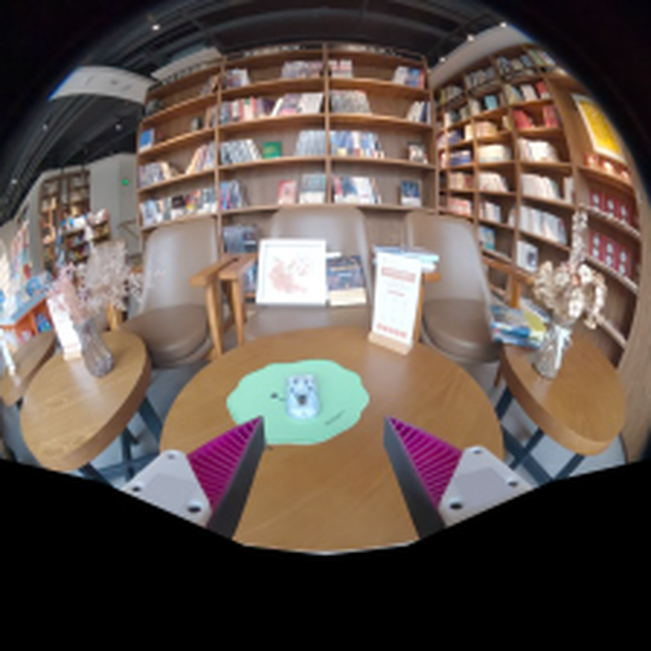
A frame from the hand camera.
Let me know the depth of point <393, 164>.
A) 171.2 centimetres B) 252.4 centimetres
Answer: A)
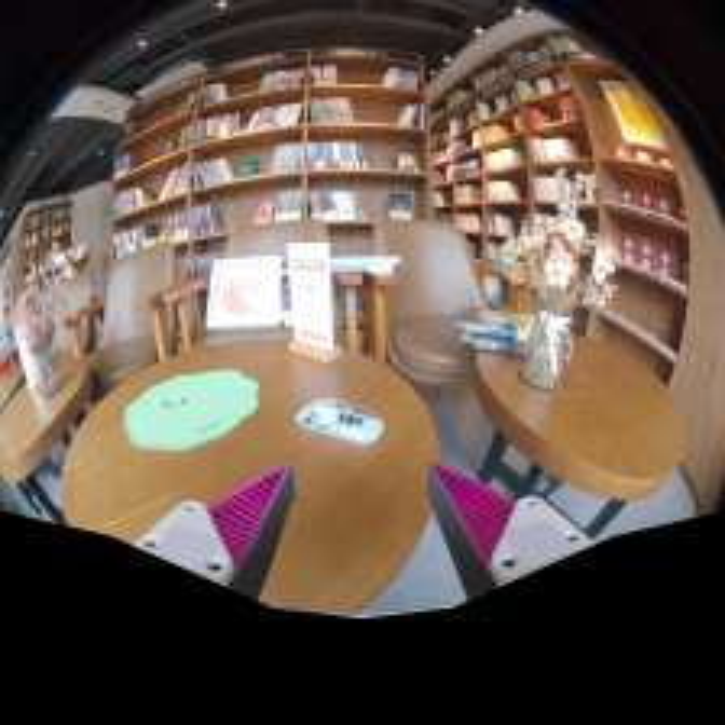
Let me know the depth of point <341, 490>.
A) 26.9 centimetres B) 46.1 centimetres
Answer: A)
